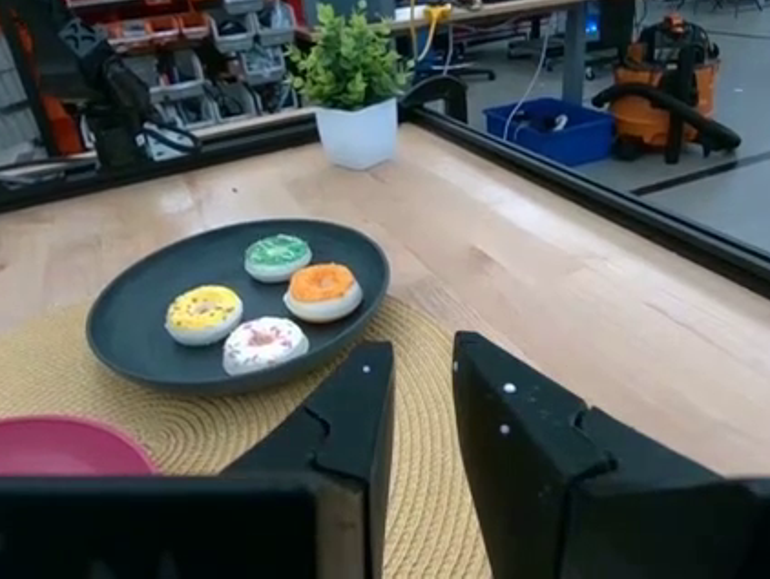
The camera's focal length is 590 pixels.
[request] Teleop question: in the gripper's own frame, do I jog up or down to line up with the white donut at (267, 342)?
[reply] down
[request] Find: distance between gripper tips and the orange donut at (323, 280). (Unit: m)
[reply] 0.277
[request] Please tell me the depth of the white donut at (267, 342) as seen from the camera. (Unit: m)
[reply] 0.338
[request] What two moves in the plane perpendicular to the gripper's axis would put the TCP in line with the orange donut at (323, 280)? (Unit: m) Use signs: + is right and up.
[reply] (-0.038, -0.096)
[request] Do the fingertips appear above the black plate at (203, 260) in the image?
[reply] no
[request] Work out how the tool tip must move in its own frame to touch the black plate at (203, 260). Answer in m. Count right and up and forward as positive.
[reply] (-0.134, -0.107, 0.322)
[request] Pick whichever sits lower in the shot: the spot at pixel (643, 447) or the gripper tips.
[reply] the spot at pixel (643, 447)
